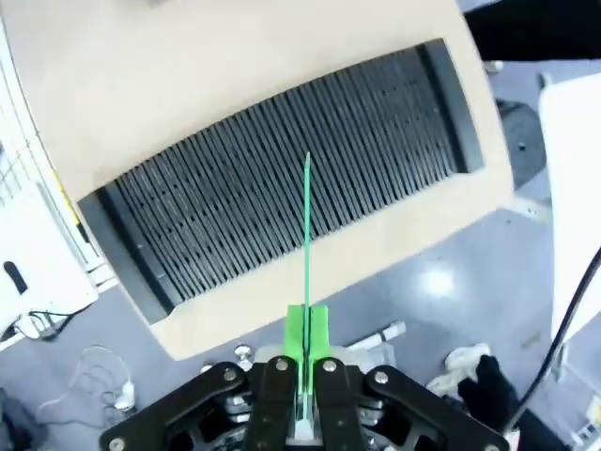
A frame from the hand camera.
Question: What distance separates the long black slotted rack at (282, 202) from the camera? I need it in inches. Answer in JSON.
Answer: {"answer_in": 15.5}

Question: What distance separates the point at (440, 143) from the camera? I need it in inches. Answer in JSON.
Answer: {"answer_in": 15.7}

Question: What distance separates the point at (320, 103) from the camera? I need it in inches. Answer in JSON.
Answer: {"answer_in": 14.3}

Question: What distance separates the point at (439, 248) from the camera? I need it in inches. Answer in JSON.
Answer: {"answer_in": 59.0}

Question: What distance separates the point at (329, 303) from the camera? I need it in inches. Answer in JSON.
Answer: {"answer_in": 58.8}

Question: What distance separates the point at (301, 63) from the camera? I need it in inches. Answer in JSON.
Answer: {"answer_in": 14.5}

